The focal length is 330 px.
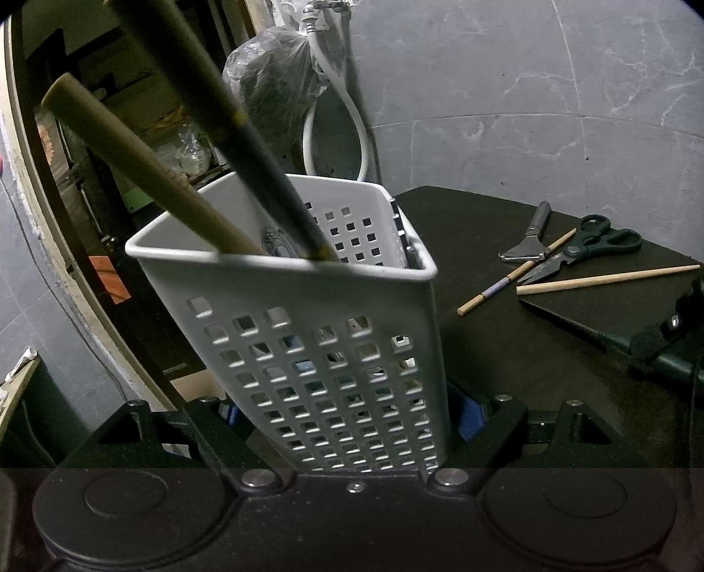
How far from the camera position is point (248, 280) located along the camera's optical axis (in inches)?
3.01

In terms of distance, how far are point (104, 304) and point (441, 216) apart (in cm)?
87.9

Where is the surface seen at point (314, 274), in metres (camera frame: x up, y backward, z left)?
(0.007, -0.075, 0.010)

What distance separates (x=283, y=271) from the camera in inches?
2.93

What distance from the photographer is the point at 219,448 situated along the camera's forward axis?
0.07 m

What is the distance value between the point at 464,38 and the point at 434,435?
0.53m

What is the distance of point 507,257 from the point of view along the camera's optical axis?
0.34 metres

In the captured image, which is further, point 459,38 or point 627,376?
point 459,38

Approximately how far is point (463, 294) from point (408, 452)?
0.22m

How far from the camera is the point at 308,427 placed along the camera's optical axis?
0.11 m

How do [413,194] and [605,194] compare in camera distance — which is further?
[413,194]

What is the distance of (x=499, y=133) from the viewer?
43.0 cm

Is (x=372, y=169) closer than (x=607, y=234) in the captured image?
No

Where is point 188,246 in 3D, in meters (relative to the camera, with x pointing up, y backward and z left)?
(0.022, -0.112, 0.064)

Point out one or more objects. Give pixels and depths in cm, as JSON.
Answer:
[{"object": "white perforated caddy", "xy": [317, 352], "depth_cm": 9.0}]

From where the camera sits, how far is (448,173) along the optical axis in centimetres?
58.7

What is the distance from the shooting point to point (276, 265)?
75 mm

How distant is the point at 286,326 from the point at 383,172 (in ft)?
2.60
